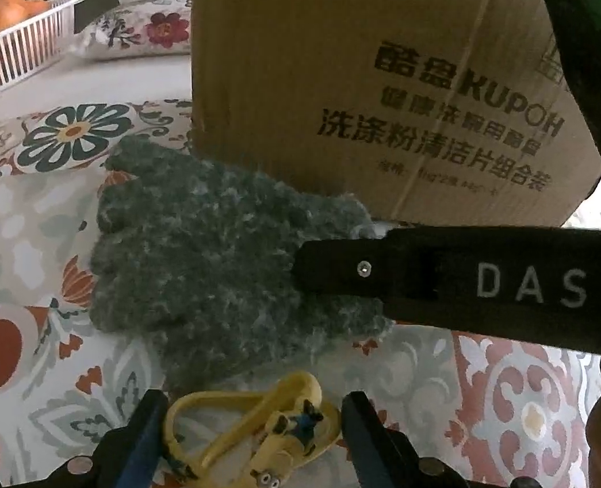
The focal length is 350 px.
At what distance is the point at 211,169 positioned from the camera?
0.463 feet

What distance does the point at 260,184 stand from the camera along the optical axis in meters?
0.148

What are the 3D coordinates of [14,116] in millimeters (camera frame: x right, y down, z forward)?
(-247, -132, 228)

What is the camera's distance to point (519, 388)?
0.142m

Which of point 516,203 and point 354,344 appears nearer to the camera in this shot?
point 354,344

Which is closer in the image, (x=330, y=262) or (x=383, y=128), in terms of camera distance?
(x=330, y=262)

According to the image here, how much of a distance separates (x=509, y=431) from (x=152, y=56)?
432 mm

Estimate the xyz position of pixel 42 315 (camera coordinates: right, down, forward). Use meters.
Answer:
(-0.111, 0.027, 0.121)

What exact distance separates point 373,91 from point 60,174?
0.183 m

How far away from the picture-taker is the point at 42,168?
0.603ft

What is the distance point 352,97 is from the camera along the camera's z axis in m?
0.131

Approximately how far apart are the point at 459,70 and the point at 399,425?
142 millimetres

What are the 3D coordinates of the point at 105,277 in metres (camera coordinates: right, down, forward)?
(-0.073, 0.011, 0.119)

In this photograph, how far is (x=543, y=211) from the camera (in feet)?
0.590

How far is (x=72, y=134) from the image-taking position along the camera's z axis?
0.210m

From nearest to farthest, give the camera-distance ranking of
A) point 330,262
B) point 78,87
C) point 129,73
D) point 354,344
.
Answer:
point 330,262
point 354,344
point 78,87
point 129,73

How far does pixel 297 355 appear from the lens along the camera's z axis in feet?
0.407

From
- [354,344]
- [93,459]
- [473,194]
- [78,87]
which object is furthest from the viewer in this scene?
[78,87]

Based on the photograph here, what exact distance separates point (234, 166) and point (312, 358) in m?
0.086

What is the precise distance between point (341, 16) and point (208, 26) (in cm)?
4.6

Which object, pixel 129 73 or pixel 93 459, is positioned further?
pixel 129 73

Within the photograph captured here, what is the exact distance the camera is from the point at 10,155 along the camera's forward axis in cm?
19.0

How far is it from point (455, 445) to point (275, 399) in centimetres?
8.3
